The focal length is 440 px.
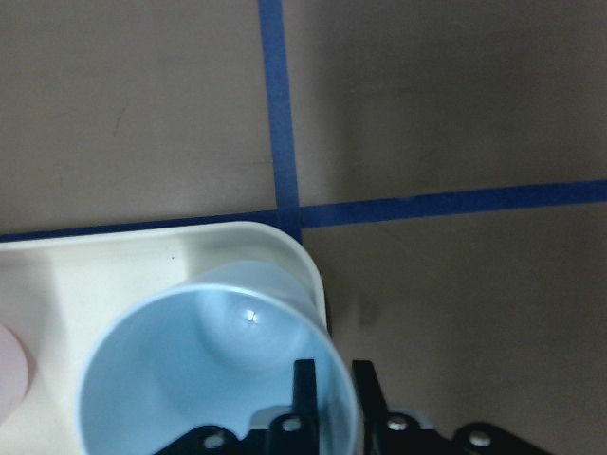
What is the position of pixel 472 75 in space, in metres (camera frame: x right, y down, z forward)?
(0.071, -0.065, 0.186)

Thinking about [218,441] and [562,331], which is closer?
[218,441]

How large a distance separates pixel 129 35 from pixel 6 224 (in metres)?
0.100

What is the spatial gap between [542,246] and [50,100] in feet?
0.734

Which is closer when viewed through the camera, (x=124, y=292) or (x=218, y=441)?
(x=218, y=441)

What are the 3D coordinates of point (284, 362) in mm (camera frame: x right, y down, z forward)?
(-10, 60, 198)

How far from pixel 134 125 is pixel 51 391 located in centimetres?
13.0

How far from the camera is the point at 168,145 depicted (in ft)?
0.624

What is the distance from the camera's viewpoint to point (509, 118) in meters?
0.188

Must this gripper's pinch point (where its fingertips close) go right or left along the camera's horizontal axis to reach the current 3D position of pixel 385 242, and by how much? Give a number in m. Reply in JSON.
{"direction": "right", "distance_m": 0.023}

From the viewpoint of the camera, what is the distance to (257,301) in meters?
0.195

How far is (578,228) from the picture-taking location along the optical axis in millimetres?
194

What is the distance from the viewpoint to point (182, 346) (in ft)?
0.595

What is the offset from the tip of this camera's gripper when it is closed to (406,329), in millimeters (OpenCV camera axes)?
(34, -12, 41)

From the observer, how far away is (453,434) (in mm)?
105

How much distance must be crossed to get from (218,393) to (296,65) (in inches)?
5.59

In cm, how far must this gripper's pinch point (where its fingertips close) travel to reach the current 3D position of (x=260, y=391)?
4.7

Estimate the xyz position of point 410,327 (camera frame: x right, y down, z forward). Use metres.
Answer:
(0.048, 0.045, 0.201)

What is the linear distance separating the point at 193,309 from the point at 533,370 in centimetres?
15.8

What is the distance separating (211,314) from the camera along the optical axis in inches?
7.69

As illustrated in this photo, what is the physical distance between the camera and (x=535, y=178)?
0.192m

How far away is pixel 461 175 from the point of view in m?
0.192

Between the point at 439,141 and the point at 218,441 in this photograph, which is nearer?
the point at 218,441

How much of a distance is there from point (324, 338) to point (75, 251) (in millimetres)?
121

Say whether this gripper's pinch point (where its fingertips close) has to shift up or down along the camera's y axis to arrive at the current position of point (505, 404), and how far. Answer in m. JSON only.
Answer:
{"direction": "down", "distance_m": 0.025}
